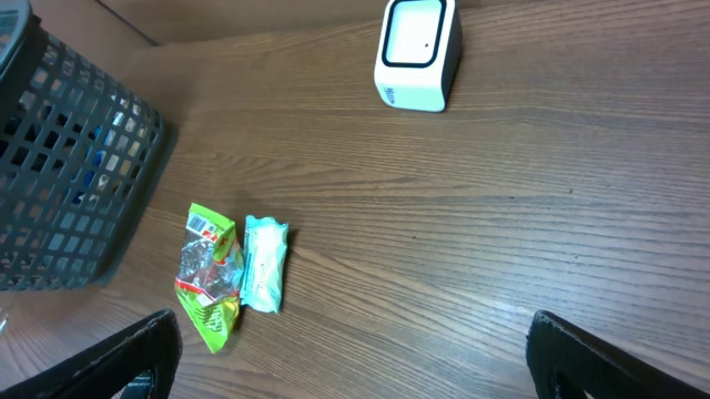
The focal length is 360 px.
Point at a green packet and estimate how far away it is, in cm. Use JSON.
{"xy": [208, 278], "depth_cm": 47.3}
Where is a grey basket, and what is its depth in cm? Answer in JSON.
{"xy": [84, 149], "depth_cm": 55.9}
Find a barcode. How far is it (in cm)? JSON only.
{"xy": [195, 223], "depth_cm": 49.6}
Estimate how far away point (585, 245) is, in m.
0.346
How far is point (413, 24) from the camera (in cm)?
42.6
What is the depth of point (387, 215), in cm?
45.0
